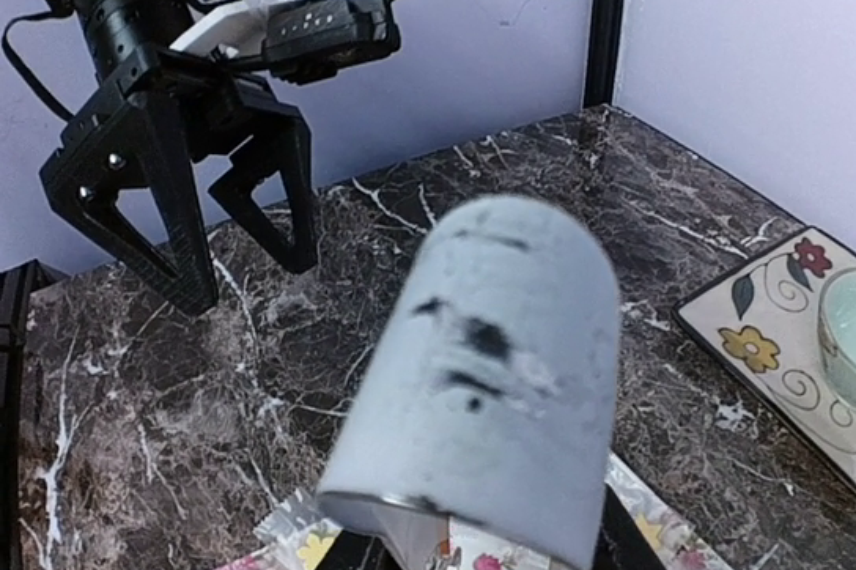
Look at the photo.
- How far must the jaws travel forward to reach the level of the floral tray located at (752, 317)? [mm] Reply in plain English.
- Close to 249 millimeters.
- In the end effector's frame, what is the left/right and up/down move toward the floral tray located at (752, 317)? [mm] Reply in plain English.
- Move the gripper 200 millimeters right and 132 millimeters down.
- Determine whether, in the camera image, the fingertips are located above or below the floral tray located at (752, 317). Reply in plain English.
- In the camera image, the fingertips are below the floral tray located at (752, 317).
